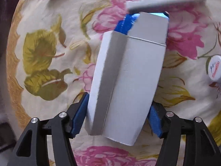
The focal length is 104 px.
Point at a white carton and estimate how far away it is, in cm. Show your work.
Pixel: (128, 77)
Endpoints: (95, 67), (157, 84)
Size in the image = sqrt((157 - 95)**2 + (84 - 67)**2) = 64 px
Physical size ~ 5.5 cm
Depth = focal length * physical size / size in the image = 104 * 5.5 / 64 = 8.9 cm
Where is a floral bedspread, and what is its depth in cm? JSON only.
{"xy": [40, 23], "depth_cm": 14.7}
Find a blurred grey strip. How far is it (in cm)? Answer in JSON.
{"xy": [165, 1], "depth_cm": 8.8}
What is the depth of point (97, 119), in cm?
8.6
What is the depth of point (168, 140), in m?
0.05
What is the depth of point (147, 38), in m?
0.09
